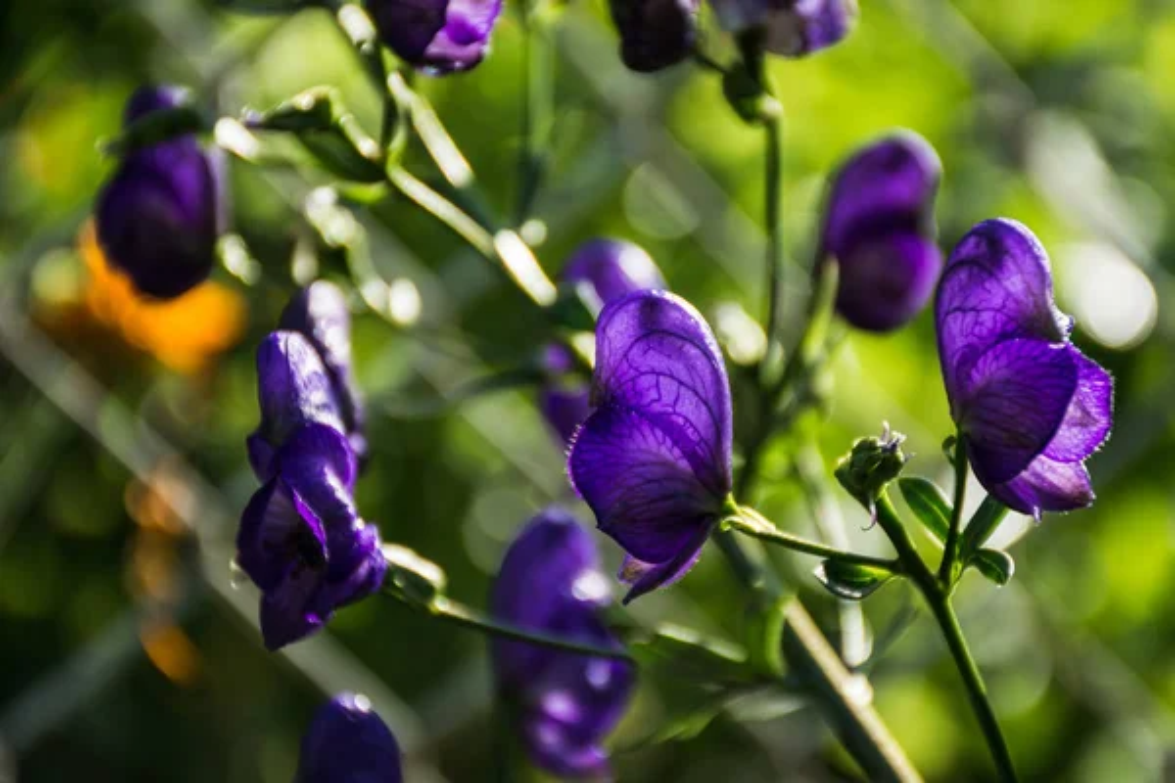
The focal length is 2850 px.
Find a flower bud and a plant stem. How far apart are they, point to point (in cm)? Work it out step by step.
Flower bud: pixel (163, 206), depth: about 38.3 cm
Plant stem: pixel (508, 629), depth: about 33.7 cm
Offset across the image: about 7.1 cm
Depth offset = 38.3 - 33.7 = 4.6 cm
Distance = sqrt(offset across the image^2 + depth offset^2) = sqrt(7.1^2 + 4.6^2) = 8.5 cm
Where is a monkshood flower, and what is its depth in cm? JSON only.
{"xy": [655, 437], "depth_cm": 32.0}
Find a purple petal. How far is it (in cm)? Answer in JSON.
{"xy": [666, 384], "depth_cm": 32.0}
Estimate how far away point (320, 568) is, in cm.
32.1
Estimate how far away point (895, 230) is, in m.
0.412
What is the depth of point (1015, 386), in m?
0.309
